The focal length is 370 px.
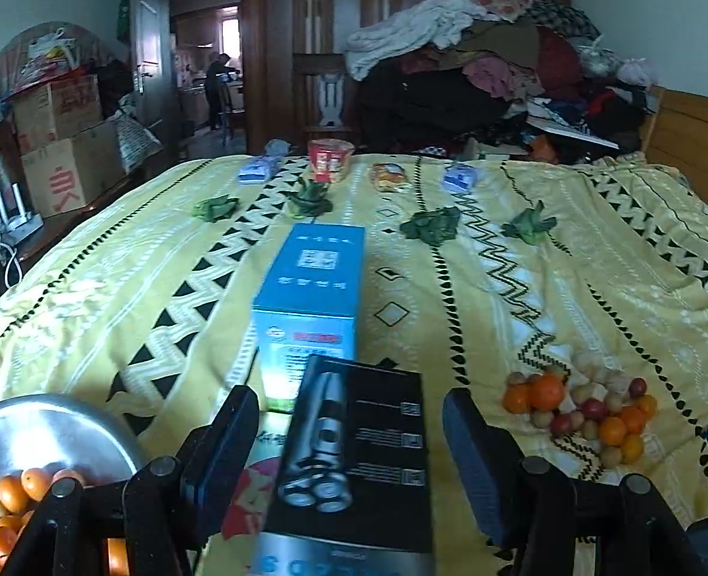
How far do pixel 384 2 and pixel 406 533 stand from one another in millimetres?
2181

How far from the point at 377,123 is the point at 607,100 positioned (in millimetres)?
1022

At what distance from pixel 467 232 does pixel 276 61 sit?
164.0 centimetres

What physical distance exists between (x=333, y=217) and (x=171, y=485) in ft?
2.537

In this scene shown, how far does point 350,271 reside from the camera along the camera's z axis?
333 mm

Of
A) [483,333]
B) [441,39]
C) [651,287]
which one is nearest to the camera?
[483,333]

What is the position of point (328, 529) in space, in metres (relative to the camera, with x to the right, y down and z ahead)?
(-0.014, 0.128, 0.166)

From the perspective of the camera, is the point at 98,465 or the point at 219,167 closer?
the point at 98,465

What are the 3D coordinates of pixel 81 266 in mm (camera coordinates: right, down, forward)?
(-547, -47, 594)

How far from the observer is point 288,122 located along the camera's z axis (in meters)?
1.923

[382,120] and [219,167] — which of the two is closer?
[219,167]

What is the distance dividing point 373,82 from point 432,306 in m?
1.291

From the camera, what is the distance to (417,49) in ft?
4.419

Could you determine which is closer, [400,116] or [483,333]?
[483,333]

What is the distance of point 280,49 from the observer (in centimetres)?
171.1

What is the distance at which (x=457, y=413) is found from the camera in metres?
0.096

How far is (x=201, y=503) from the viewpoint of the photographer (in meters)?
0.064

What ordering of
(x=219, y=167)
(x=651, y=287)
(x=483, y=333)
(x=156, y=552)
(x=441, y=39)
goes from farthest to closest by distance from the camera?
(x=441, y=39) > (x=219, y=167) > (x=651, y=287) > (x=483, y=333) > (x=156, y=552)

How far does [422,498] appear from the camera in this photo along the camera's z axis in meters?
0.192

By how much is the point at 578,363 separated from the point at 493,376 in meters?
0.129

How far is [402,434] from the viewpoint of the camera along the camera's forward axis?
0.772 ft

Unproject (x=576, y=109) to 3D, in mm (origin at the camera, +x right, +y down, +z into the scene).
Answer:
(966, -784, 1259)

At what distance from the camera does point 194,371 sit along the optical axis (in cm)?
40.1
